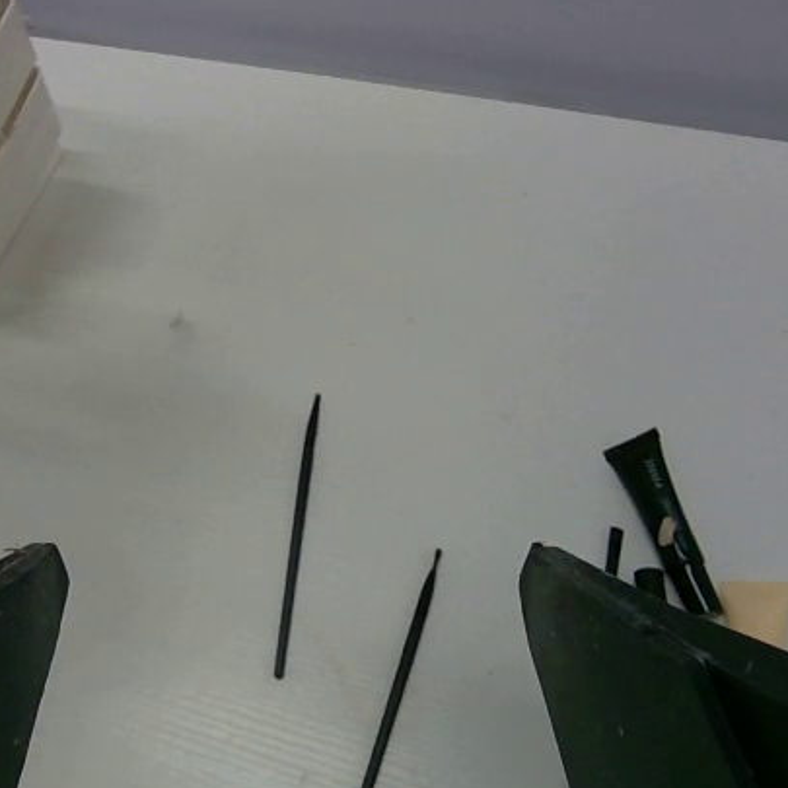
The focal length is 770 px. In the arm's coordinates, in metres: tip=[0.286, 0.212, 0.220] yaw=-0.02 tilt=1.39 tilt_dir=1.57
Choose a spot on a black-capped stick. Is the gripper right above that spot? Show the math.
Black-capped stick: at (430, 582)
Where the gripper would land: (339, 754)
Offset right in the image ~ 0.047 m
Offset up in the image ~ 0.079 m
Image right, in the arm's axes = (cos(yaw), sin(yaw)) = (cos(-0.02), sin(-0.02)) = (1.000, -0.020)
Image up, in the arm's axes = (-sin(yaw), cos(yaw)) = (0.020, 1.000)
Move = offset right * image right + offset up * image up = 0.047 * (1.000, -0.020) + 0.079 * (0.020, 1.000) = (0.049, 0.078) m
Goal = tip + move = (0.286, 0.212) + (0.049, 0.078) = (0.335, 0.290) m
Distance to move = sqrt(0.049**2 + 0.078**2) = 0.092 m
Lined up (within 0.02 m)? 0.092 >= 0.02, so no
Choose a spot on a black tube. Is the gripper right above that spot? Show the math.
Black tube: at (637, 462)
Where the gripper would land: (339, 754)
Offset right in the image ~ 0.155 m
Offset up in the image ~ 0.135 m
Image right, in the arm's axes = (cos(yaw), sin(yaw)) = (cos(-0.02), sin(-0.02)) = (1.000, -0.020)
Image up, in the arm's axes = (-sin(yaw), cos(yaw)) = (0.020, 1.000)
Move = offset right * image right + offset up * image up = 0.155 * (1.000, -0.020) + 0.135 * (0.020, 1.000) = (0.158, 0.132) m
Goal = tip + move = (0.286, 0.212) + (0.158, 0.132) = (0.444, 0.344) m
Distance to move = sqrt(0.158**2 + 0.132**2) = 0.206 m
Lined up (within 0.02 m)? 0.206 >= 0.02, so no
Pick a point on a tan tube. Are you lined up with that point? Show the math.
Tan tube: at (753, 604)
Where the gripper would land: (339, 754)
Offset right in the image ~ 0.194 m
Offset up in the image ~ 0.062 m
Image right, in the arm's axes = (cos(yaw), sin(yaw)) = (cos(-0.02), sin(-0.02)) = (1.000, -0.020)
Image up, in the arm's axes = (-sin(yaw), cos(yaw)) = (0.020, 1.000)
Move = offset right * image right + offset up * image up = 0.194 * (1.000, -0.020) + 0.062 * (0.020, 1.000) = (0.195, 0.058) m
Goal = tip + move = (0.286, 0.212) + (0.195, 0.058) = (0.481, 0.270) m
Distance to move = sqrt(0.195**2 + 0.058**2) = 0.203 m
Lined up (within 0.02 m)? 0.203 >= 0.02, so no
